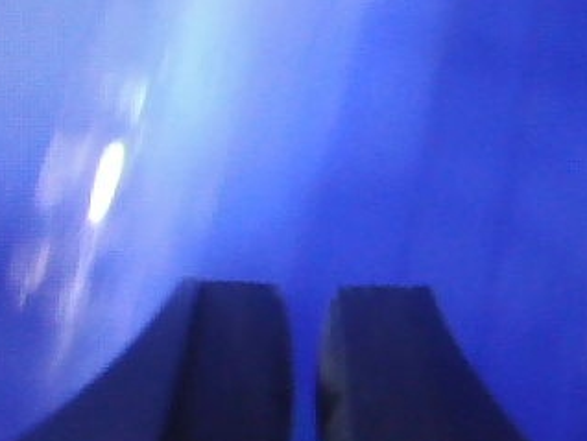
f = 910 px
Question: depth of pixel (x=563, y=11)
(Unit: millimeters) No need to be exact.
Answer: I'd say 326 mm.

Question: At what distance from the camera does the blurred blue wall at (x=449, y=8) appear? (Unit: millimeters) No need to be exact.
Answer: Maybe 324 mm.

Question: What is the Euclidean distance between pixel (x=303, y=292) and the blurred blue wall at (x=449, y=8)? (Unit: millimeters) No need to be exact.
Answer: 116 mm or so.

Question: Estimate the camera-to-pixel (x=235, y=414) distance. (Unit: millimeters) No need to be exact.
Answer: It's about 88 mm away.

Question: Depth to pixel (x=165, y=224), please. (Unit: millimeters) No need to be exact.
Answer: 297 mm or so.

